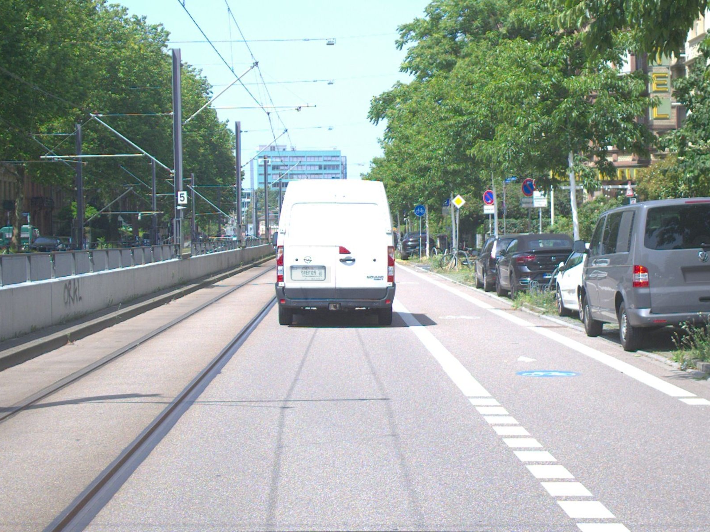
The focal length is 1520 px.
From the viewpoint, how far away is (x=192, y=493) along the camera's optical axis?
9.36 meters

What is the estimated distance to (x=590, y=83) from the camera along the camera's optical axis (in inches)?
1187

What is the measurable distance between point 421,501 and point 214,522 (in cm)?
135

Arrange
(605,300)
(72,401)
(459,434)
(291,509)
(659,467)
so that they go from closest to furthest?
(291,509) → (659,467) → (459,434) → (72,401) → (605,300)

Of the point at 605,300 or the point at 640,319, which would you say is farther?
the point at 605,300

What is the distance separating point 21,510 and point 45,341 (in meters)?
12.9

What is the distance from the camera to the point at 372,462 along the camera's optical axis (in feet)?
34.9

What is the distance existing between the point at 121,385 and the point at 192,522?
7.89 m

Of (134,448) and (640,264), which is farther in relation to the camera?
(640,264)

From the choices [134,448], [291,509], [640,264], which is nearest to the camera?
[291,509]

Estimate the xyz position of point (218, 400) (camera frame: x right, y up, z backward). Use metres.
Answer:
(-1.31, -1.29, -14.66)

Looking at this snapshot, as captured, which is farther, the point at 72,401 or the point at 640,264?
the point at 640,264

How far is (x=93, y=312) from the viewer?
2656 centimetres

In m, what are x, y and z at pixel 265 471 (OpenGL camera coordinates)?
(-0.60, -1.37, -10.22)

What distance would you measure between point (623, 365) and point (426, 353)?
293 cm

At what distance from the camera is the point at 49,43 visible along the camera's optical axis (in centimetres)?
7026

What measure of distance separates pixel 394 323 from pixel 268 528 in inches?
687

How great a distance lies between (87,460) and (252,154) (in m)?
65.9

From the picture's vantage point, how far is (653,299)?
19.4 metres

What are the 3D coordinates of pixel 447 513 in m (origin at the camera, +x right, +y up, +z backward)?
(0.53, -1.40, -8.68)

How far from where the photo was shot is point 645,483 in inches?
388

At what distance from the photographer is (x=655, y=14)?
47.3ft

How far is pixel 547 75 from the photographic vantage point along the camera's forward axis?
31.8 meters
